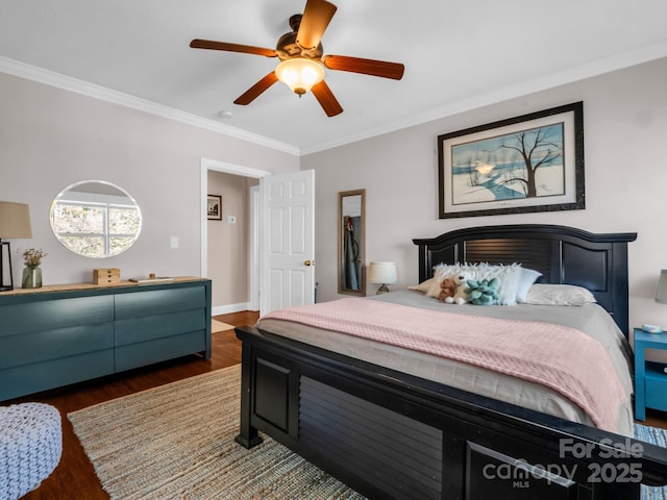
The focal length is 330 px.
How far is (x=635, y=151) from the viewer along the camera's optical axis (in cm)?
246

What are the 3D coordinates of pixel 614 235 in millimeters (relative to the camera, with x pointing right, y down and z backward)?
(2074, -104, -2445)

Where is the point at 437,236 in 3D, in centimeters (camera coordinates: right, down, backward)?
(107, -13, -342)

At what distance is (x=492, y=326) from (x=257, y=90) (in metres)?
2.12

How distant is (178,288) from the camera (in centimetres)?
312

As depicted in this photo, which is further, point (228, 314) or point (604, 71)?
point (228, 314)

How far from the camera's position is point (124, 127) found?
3182 mm

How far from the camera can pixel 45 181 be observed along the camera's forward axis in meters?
2.75

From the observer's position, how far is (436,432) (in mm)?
1135

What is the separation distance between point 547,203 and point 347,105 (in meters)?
2.07

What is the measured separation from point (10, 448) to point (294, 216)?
3117 millimetres

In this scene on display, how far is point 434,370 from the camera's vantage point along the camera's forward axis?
121 centimetres

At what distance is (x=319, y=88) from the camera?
2.29 meters

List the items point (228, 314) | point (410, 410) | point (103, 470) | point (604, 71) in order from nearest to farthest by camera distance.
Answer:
point (410, 410), point (103, 470), point (604, 71), point (228, 314)

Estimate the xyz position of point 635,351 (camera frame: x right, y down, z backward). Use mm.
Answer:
(2005, 675, -2201)

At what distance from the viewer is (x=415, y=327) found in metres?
1.58

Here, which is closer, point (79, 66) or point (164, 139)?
point (79, 66)

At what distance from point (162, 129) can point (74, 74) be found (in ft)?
2.65

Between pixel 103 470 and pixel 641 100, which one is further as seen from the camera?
pixel 641 100

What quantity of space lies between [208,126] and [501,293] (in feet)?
11.4

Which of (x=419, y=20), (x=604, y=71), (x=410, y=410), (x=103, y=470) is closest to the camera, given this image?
(x=410, y=410)

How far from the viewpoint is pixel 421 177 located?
11.8 feet

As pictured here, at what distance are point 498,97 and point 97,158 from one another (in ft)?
12.3
